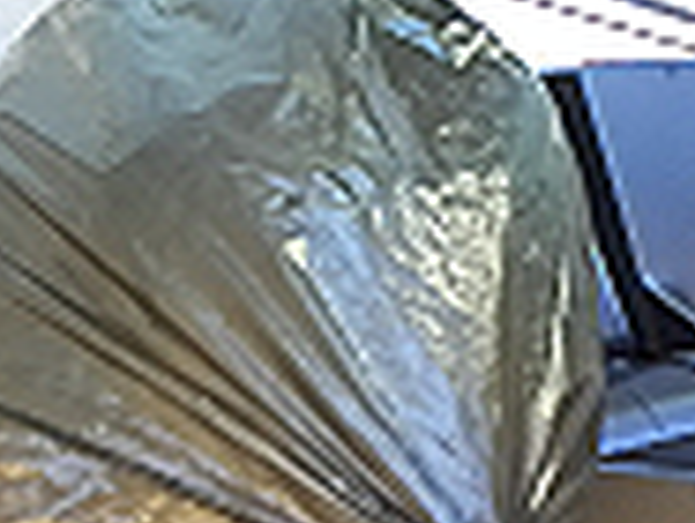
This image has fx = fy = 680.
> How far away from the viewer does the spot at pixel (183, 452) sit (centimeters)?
13.0
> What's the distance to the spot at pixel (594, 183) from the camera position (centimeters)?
54.9
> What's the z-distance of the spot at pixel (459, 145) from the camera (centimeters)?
17.7
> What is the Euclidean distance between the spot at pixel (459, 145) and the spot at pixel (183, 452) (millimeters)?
102
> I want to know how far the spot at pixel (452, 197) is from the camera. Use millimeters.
164
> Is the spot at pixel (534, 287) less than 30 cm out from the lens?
yes
